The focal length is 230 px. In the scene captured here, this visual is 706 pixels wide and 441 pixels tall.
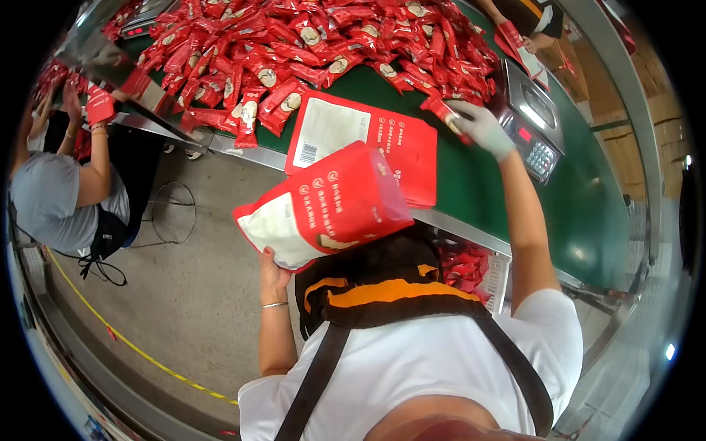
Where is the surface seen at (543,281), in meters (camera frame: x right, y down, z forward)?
(0.313, 0.100, 0.260)

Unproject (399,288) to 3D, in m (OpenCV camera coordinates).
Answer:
(0.064, 0.093, 0.294)

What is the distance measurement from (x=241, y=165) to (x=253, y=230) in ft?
2.56

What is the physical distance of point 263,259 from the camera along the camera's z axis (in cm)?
39.7

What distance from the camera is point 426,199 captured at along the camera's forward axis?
1.608ft

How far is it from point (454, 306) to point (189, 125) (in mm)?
636

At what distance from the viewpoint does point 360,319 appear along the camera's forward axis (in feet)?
0.82

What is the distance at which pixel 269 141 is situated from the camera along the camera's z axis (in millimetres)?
455

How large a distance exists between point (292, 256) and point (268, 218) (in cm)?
8.1

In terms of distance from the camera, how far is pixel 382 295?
0.29m

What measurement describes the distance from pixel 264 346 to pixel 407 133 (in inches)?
22.13

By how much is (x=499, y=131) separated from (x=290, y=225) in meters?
0.41

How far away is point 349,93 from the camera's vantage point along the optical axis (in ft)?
1.91

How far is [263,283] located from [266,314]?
0.224 ft

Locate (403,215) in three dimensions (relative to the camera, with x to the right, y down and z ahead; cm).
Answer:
(7.6, -0.7, 32.8)

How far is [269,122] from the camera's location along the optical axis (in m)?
0.43

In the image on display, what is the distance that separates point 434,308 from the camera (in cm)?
24.1

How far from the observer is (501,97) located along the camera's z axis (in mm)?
481
